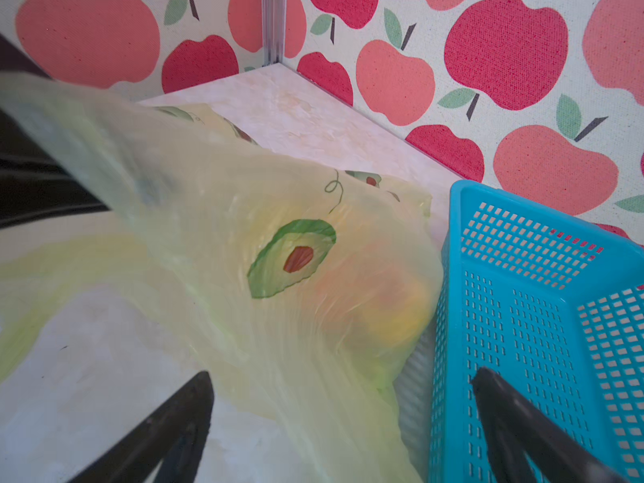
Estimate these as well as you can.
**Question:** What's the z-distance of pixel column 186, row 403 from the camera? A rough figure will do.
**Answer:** 85 millimeters

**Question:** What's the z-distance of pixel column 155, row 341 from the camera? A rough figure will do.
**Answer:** 280 millimeters

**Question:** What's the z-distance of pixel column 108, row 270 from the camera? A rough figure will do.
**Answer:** 314 millimeters

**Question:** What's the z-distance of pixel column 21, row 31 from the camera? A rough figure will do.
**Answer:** 390 millimeters

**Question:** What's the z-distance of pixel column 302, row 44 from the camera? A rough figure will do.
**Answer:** 654 millimeters

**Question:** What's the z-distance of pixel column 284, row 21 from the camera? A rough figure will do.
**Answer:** 651 millimeters

